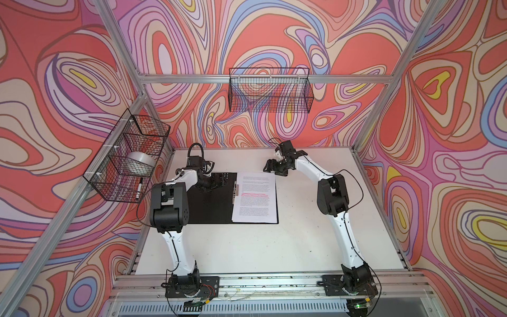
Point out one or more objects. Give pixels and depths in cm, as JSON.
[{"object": "silver tape roll", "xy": [141, 163], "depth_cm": 71.3}, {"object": "aluminium front rail", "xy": [411, 285], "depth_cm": 77.0}, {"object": "white ventilation grille", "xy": [334, 307], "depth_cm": 71.0}]
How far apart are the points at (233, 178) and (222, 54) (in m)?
0.61
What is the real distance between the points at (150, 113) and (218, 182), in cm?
53.5
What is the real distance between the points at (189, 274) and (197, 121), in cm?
79.5
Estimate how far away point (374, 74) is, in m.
0.93
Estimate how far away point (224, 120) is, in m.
1.12
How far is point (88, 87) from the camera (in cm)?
65.5
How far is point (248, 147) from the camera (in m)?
1.28
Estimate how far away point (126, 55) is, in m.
0.82
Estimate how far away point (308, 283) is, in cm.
76.0
